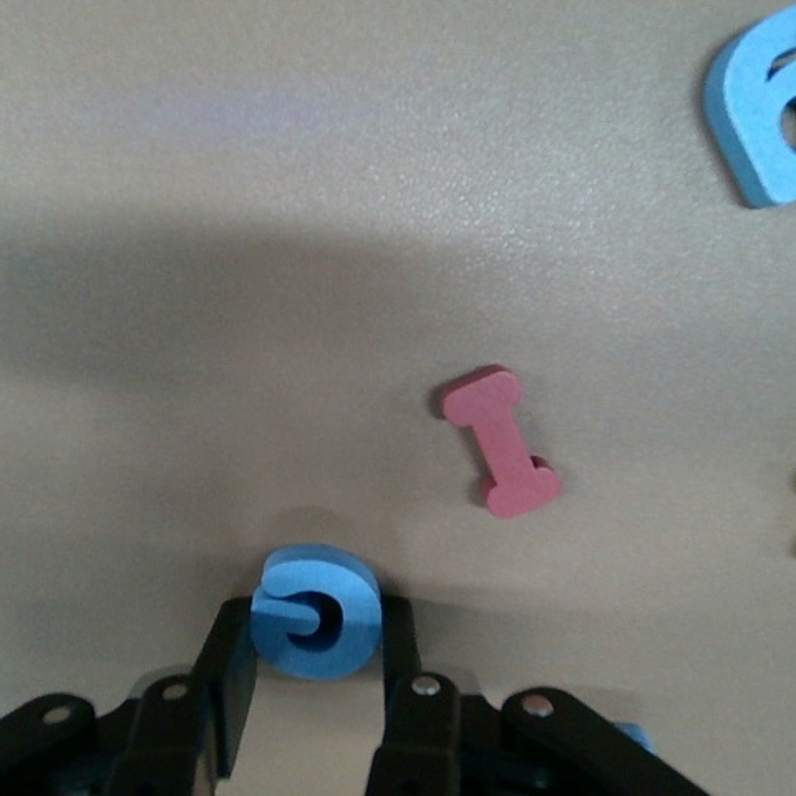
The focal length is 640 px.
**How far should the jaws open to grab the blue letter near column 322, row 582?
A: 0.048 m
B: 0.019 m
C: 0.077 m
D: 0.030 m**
D: 0.030 m

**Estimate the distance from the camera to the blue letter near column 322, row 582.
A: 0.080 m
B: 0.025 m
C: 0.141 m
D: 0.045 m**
C: 0.141 m

